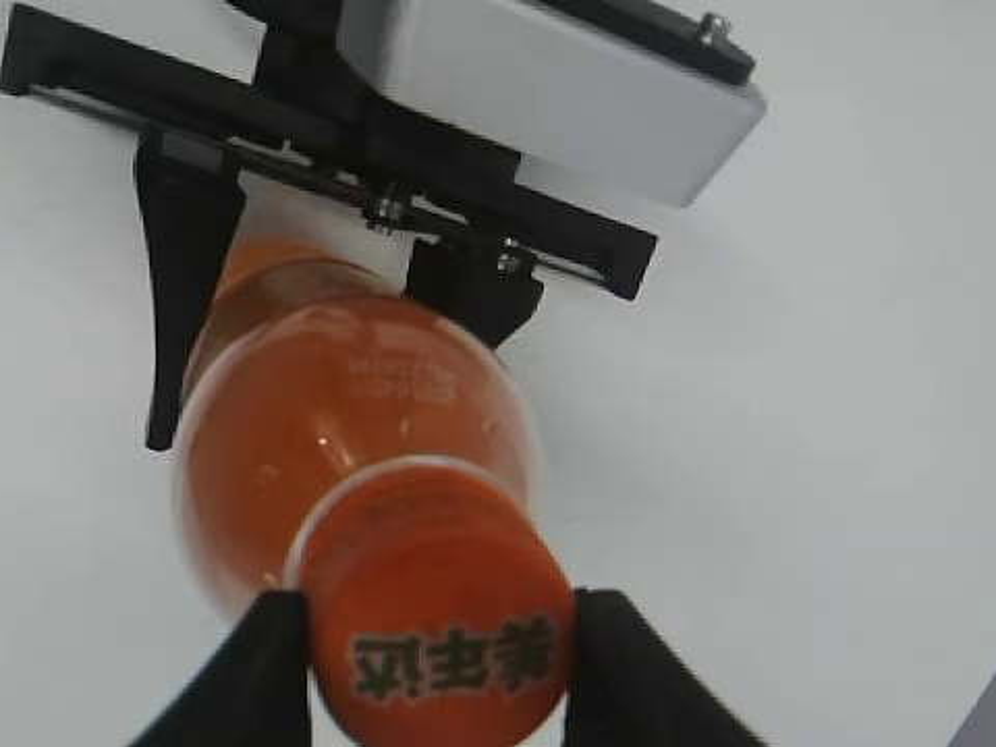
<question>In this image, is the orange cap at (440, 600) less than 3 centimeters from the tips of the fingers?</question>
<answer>Yep.</answer>
